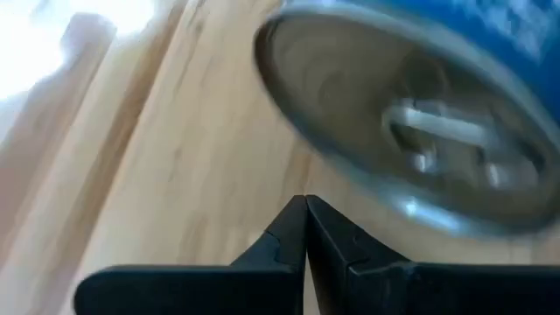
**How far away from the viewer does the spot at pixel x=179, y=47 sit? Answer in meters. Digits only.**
0.168

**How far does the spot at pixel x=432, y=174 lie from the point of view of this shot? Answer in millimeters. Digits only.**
111

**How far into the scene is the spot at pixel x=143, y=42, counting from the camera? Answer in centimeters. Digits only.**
17.6

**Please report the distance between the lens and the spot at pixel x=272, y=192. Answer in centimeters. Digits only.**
12.7

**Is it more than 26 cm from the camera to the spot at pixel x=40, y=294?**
no

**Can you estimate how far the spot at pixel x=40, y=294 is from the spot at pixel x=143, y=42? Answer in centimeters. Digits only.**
14.6

